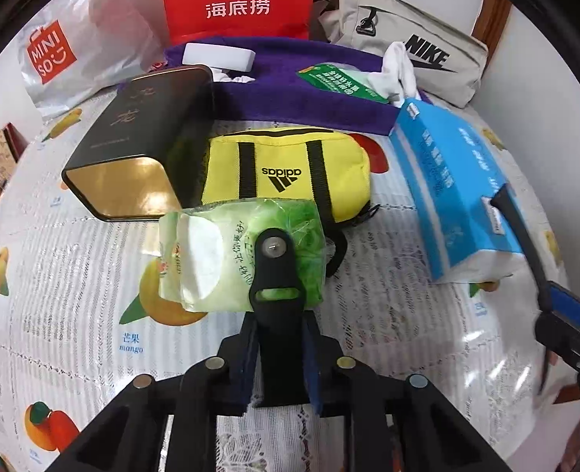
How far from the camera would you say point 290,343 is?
0.350 ft

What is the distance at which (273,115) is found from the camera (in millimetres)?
206

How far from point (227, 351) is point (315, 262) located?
0.196 ft

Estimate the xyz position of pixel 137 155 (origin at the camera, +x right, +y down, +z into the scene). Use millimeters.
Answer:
(-75, -42, 97)

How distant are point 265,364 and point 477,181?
0.177 m

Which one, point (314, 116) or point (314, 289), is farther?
point (314, 116)

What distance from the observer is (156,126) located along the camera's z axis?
10.8cm

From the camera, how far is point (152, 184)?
117 mm

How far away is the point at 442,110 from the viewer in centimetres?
16.9

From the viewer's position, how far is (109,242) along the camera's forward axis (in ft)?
0.450

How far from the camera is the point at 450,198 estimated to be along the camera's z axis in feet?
0.430

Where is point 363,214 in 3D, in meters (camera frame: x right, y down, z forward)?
(0.054, -0.016, 0.169)

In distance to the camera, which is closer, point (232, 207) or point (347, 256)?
point (232, 207)

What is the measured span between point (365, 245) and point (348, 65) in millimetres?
303

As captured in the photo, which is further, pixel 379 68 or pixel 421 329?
pixel 379 68

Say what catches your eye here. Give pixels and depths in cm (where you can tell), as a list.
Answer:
- green wipes pack (240,254): 11.2 cm
- white block (218,57): 21.6 cm
- green packet (337,81): 24.6 cm
- fruit-print tablecloth (68,258)

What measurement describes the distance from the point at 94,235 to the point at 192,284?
11.0cm

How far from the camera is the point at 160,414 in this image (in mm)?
54
